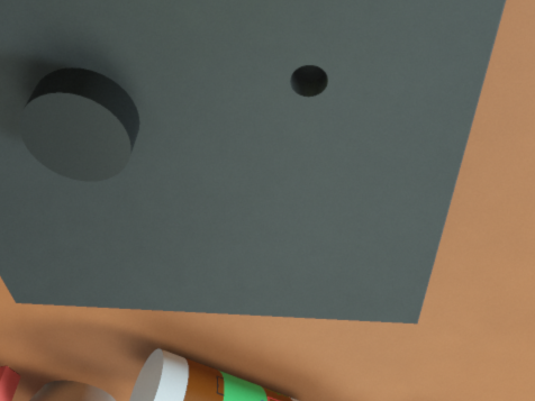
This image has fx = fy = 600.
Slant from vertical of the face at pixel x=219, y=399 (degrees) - 4°
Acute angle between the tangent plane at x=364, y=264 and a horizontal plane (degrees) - 0°
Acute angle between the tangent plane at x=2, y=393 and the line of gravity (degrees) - 0°
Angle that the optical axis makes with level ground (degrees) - 45°
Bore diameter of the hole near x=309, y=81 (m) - 0.011 metres
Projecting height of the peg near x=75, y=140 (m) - 0.013 metres
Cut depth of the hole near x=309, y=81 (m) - 0.008 metres
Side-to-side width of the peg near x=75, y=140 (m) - 0.036 metres
